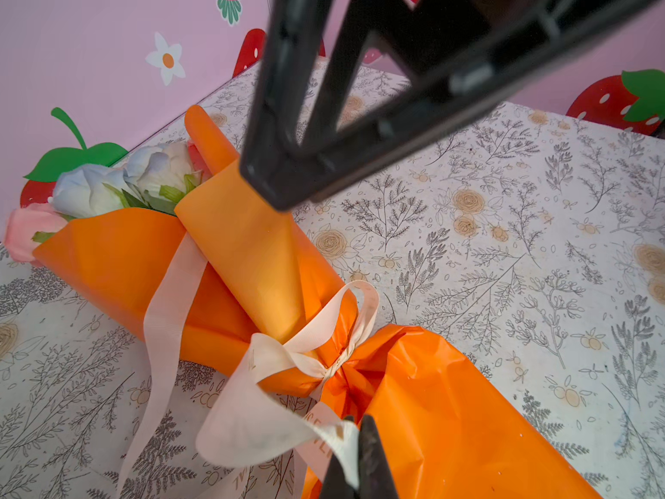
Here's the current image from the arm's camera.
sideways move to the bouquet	3 inches left.
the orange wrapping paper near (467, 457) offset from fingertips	3 inches right, 3 inches down and 2 inches forward.
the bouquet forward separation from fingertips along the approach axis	5 inches.
